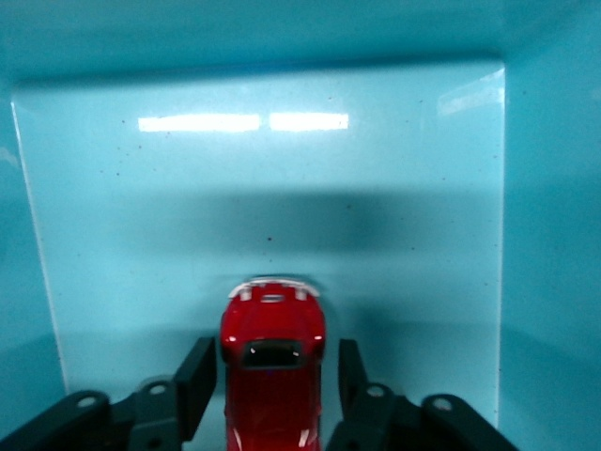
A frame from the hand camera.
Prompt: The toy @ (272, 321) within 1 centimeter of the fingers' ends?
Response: Nope.

